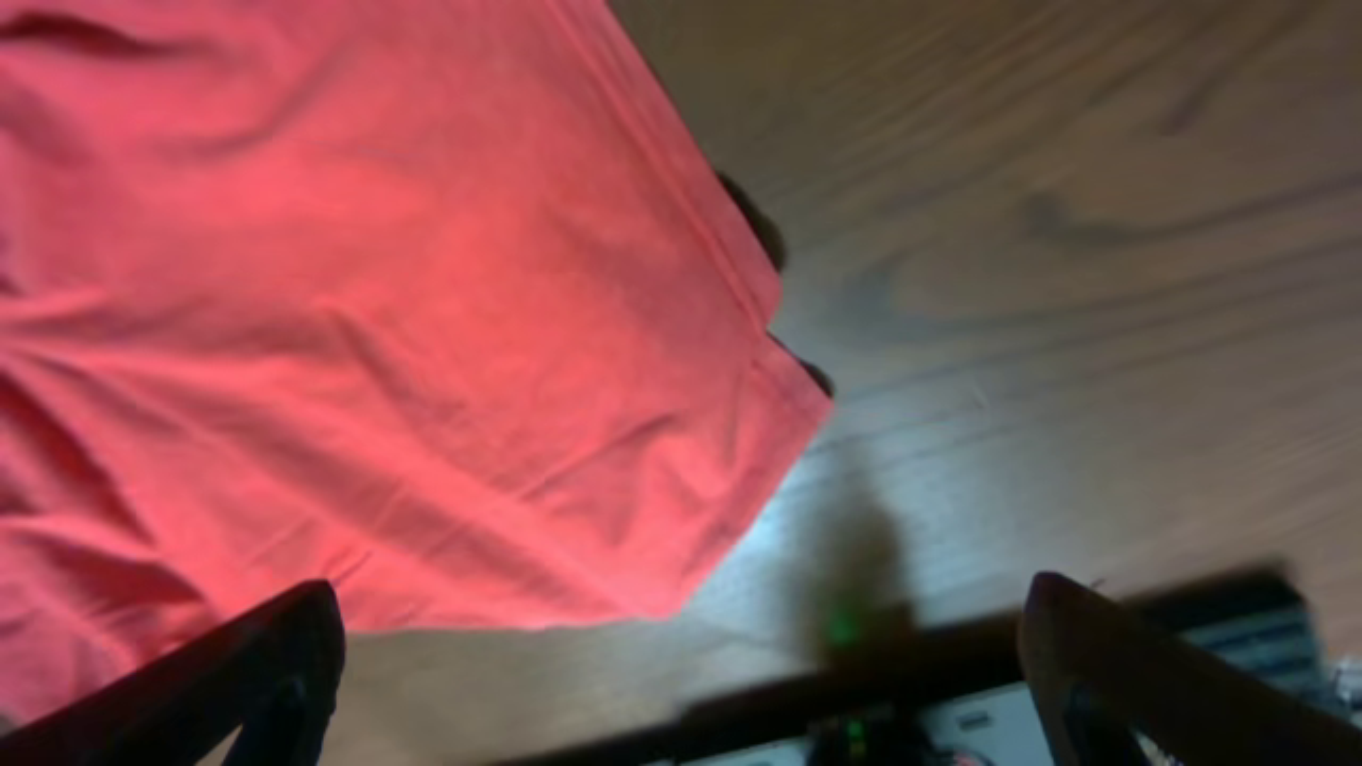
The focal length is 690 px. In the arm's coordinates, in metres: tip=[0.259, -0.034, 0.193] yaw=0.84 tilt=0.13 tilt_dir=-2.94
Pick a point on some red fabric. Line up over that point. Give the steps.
Red fabric: pixel (394, 369)
Spot straight below the gripper: (729, 294)
Gap right in the picture: about -0.152 m
Gap up in the picture: about -0.040 m
Picture right, in the arm's axes = (cos(yaw), sin(yaw)) = (cos(0.84), sin(0.84)) = (0.667, 0.745)
Picture up, in the arm's axes = (-sin(yaw), cos(yaw)) = (-0.745, 0.667)
Move = gap right * picture right + gap up * picture up = -0.152 * (0.667, 0.745) + (-0.040) * (-0.745, 0.667) = (-0.072, -0.140) m
New position = tip + move = (0.259, -0.034) + (-0.072, -0.140) = (0.187, -0.174) m
Length of the move = sqrt((-0.072)^2 + (-0.140)^2) = 0.157 m
Lined up before moving (within 0.02 m)? 0.157 >= 0.02, so no
